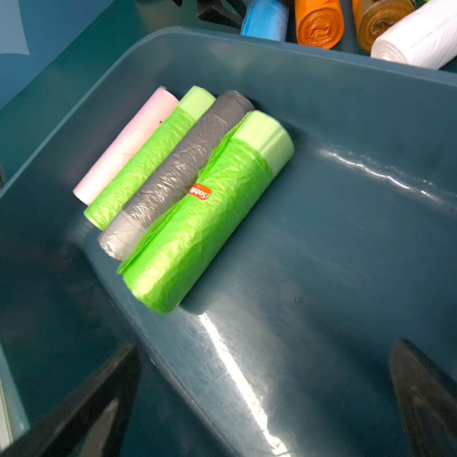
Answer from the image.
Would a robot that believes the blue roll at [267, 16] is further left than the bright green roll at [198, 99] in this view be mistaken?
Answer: Yes.
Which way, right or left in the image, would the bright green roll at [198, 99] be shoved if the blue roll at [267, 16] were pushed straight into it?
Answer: Left.
